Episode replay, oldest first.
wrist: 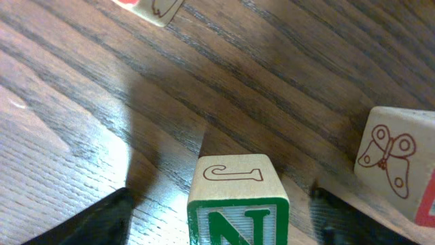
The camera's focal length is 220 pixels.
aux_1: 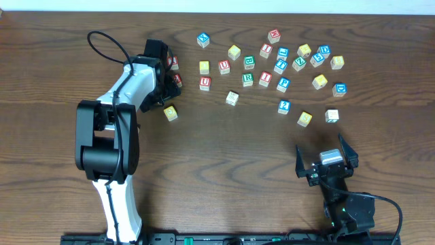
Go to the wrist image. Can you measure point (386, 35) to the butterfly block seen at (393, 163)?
0.045 meters
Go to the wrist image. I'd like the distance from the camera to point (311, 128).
0.088 meters
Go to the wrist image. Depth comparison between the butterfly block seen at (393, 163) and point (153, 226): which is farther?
point (153, 226)
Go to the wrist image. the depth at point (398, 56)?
0.080 meters
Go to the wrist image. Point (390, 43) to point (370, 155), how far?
0.041 meters
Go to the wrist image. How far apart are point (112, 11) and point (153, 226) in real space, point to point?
0.091 meters
